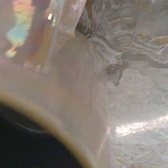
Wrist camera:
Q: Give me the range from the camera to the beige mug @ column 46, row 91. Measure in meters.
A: The camera is 0.069m from the beige mug @ column 46, row 91.
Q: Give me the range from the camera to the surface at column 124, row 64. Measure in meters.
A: The camera is 0.173m from the surface at column 124, row 64.
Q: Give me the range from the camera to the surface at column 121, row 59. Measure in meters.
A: The camera is 0.172m from the surface at column 121, row 59.
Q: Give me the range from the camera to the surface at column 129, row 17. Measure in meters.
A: The camera is 0.162m from the surface at column 129, row 17.
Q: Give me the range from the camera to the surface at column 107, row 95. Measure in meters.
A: The camera is 0.182m from the surface at column 107, row 95.
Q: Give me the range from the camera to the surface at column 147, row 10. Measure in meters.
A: The camera is 0.159m from the surface at column 147, row 10.
